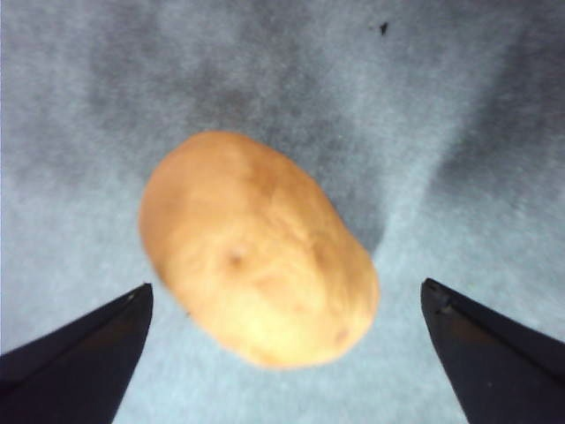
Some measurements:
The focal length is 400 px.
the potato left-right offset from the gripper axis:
left 9 millimeters
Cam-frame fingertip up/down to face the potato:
up
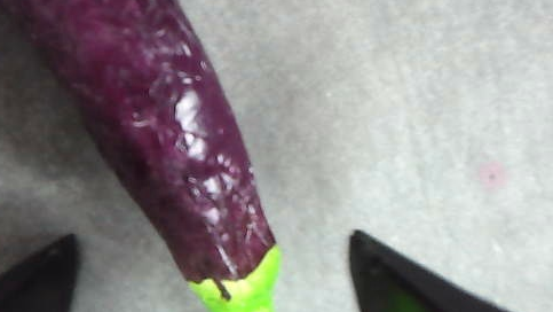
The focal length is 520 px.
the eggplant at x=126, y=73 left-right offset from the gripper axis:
left 18 millimeters
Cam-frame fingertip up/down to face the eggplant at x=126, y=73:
up
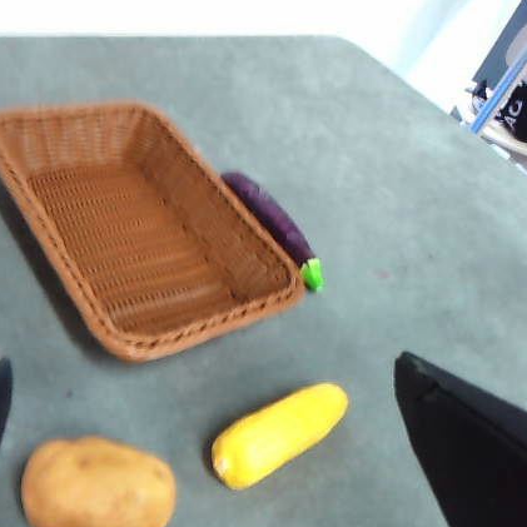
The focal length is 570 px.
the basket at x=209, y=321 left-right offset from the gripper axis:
right 3 millimeters
